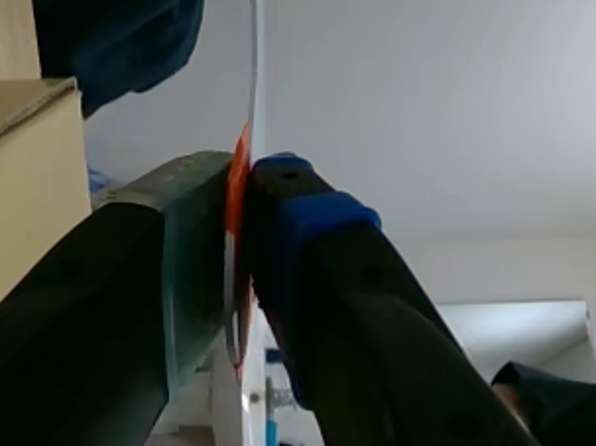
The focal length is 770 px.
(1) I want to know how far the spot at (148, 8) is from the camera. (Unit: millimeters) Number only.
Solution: 572
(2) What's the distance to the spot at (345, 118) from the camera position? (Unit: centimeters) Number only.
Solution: 185.4
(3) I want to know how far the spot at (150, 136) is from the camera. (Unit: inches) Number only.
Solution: 75.8
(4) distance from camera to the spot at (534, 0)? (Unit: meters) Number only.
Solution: 1.426
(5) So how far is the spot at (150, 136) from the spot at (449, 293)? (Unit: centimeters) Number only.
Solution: 114.8
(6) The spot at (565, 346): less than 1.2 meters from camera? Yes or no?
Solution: No.
